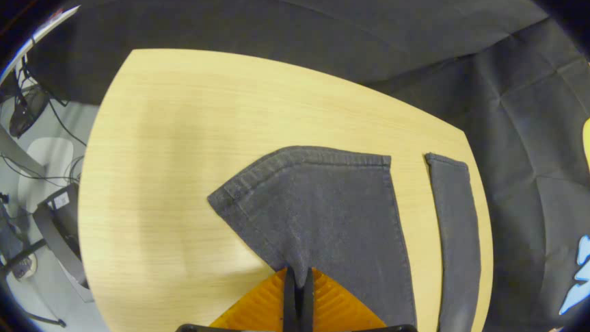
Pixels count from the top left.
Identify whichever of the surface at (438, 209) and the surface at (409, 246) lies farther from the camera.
surface at (438, 209)
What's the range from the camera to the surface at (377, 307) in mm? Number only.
177
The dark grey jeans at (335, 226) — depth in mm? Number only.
207
